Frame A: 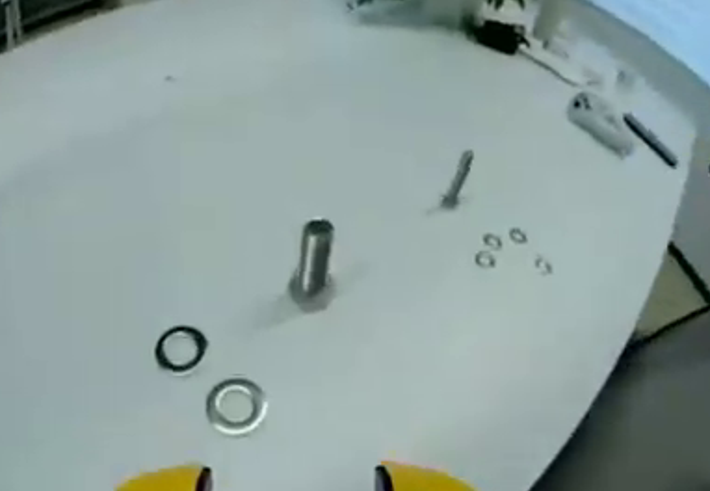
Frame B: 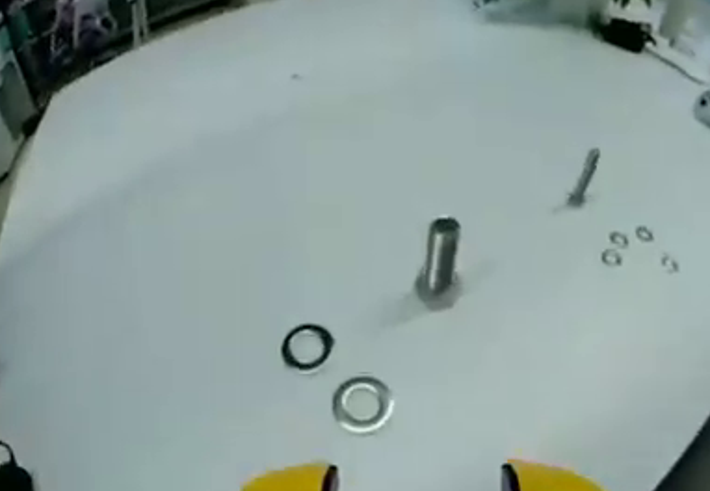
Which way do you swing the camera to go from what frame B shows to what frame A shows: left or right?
right
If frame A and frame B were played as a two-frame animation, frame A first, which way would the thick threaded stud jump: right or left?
right
